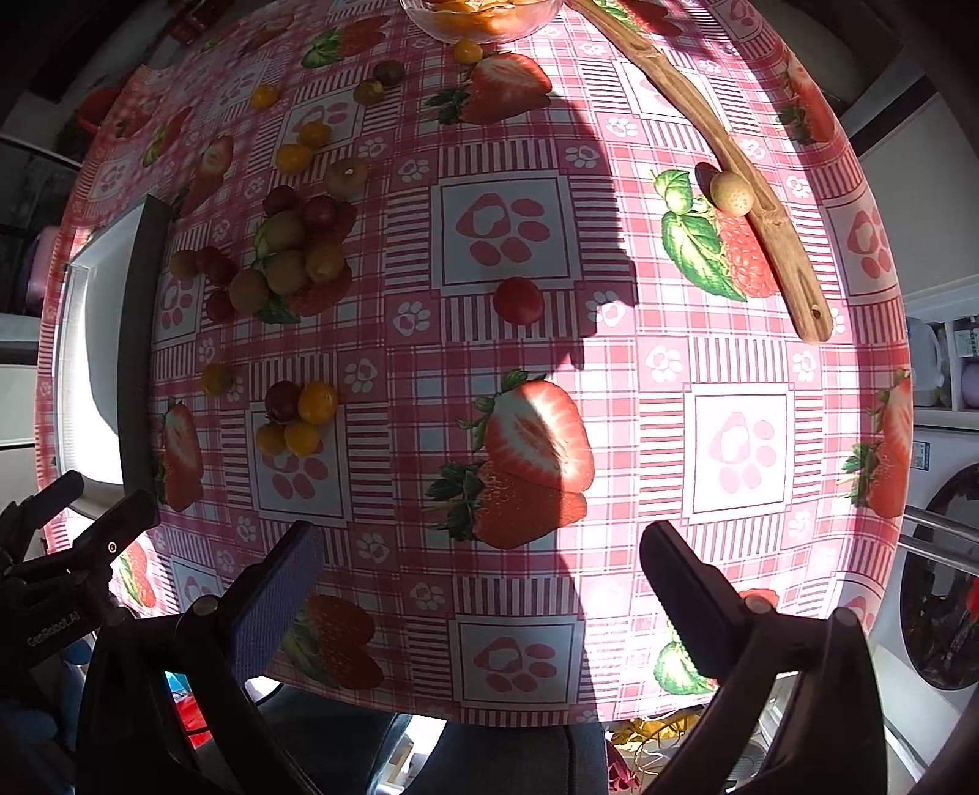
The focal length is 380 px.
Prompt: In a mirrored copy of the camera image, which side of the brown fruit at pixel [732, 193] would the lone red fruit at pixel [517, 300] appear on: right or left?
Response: right

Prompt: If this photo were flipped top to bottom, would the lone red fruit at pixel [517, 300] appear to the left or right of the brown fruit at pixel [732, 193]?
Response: left

